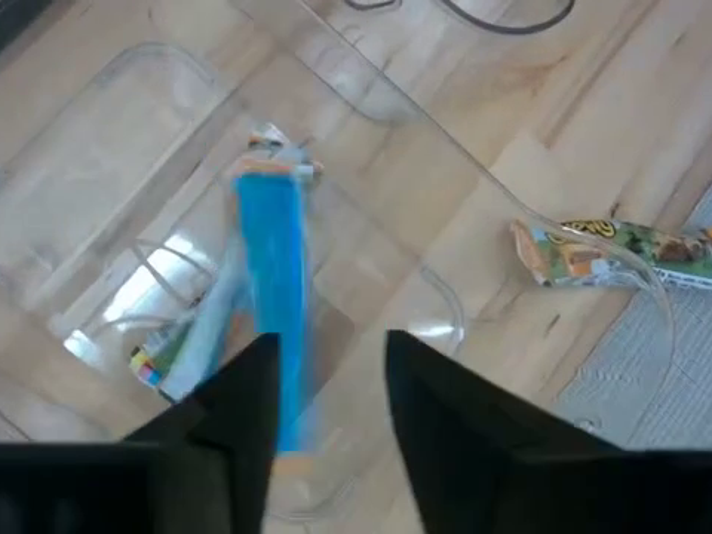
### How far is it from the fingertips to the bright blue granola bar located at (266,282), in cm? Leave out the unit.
11.7

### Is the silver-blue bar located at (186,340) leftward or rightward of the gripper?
left

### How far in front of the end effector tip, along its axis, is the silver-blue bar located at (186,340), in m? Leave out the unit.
0.109

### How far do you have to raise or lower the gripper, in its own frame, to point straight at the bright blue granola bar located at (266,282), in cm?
2.6 down

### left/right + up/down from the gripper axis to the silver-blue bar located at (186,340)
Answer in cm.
6.2 left, 5.5 down

